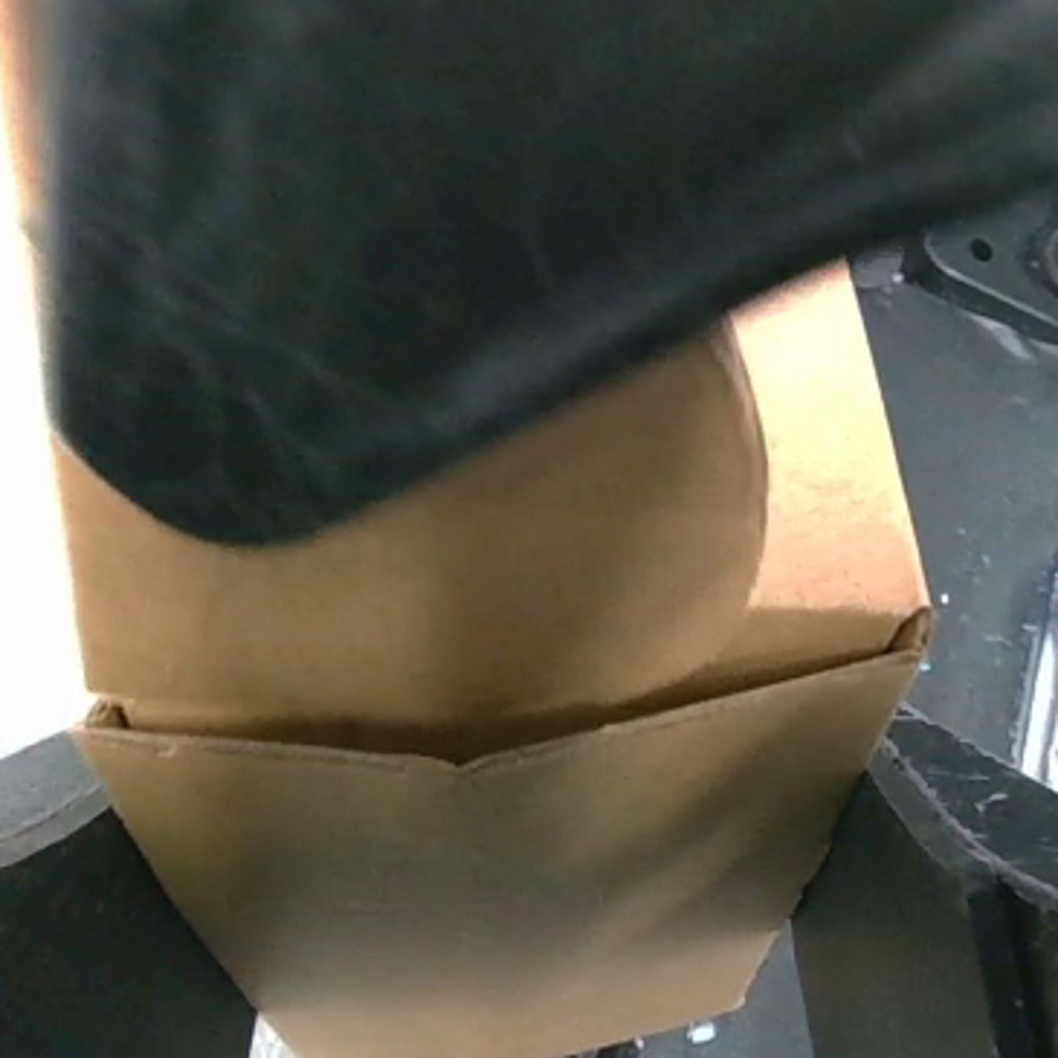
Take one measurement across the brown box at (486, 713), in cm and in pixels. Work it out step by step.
True size ≈ 6.0 cm
Opposite edges: (117, 804), (924, 606)
Apparent size = √((924 − 117)² + (804 − 606)²) = 831 px
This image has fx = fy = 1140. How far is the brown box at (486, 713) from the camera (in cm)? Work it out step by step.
Depth = focal length × true size / apparent size = 1140 × 6.0 / 831 = 8.2 cm
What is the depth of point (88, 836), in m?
0.080
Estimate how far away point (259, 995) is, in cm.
11.9
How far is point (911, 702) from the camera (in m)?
0.228
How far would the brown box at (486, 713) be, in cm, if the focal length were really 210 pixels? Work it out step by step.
Depth = focal length × true size / apparent size = 210 × 6.0 / 831 = 1.5 cm
